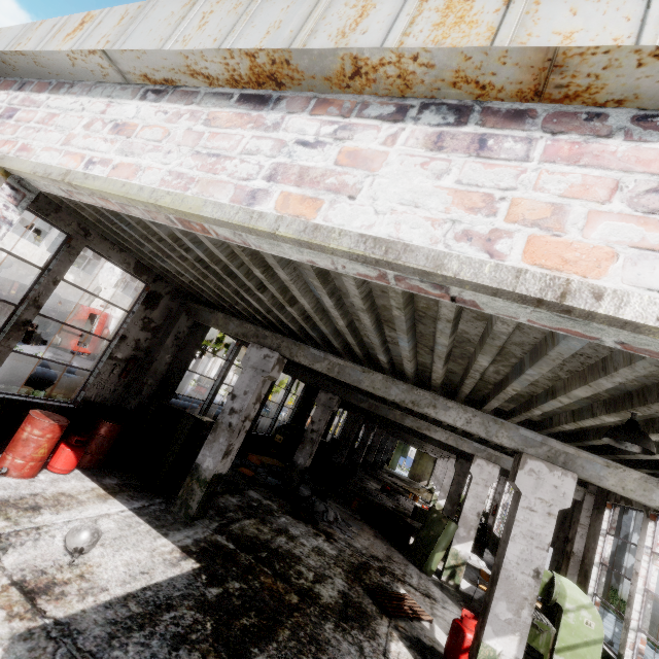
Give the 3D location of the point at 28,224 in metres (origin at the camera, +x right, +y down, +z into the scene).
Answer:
(-33.82, -11.74, 37.00)

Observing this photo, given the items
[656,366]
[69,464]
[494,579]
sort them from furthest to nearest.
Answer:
1. [69,464]
2. [494,579]
3. [656,366]

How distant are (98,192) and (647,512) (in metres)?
11.6

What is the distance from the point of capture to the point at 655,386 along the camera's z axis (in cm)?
314

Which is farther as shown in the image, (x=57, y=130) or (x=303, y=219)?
(x=57, y=130)

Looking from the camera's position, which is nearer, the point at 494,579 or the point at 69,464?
the point at 494,579

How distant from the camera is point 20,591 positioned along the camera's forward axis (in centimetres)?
368

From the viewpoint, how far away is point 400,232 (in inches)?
61.2

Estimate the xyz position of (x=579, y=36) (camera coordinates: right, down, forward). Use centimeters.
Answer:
(104, -122, 138)

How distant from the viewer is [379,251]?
1530 mm

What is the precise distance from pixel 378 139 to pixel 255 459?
10.5 metres

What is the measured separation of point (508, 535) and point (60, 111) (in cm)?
798

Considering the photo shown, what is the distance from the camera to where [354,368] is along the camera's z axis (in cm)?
705

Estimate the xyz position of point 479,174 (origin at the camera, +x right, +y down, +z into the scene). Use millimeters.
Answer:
(707, -731, 1555)

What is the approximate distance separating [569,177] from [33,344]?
24065mm

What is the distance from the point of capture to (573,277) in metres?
1.28

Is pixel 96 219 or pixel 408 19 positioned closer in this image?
pixel 408 19

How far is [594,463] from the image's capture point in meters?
5.45

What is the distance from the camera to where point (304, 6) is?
78.7 inches

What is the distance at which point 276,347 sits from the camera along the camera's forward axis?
782cm

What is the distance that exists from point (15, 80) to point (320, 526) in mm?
11332

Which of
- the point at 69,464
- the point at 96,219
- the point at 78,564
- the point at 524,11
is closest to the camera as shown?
the point at 524,11

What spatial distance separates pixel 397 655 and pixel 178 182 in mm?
7668
